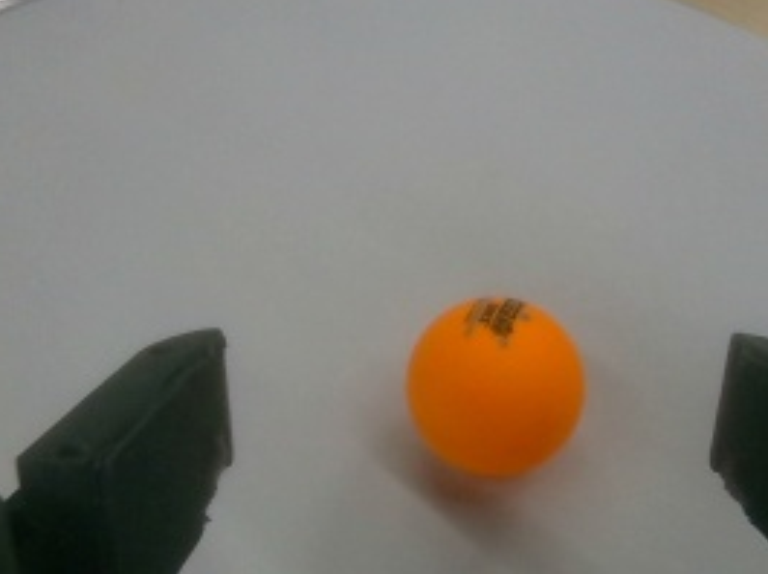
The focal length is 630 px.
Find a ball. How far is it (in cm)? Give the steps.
Position in the image: (497, 389)
Edge pixels: (431, 324), (558, 451)
Span in pixels = sqrt((558 - 431)**2 + (451 - 324)**2) = 180 px
Actual span ~ 3.9 cm
Distance from the camera = focal length * actual span / span in pixels = 630 * 3.9 / 180 = 13.7 cm
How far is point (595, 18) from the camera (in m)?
0.271
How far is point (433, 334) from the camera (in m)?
0.140
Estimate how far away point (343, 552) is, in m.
0.145
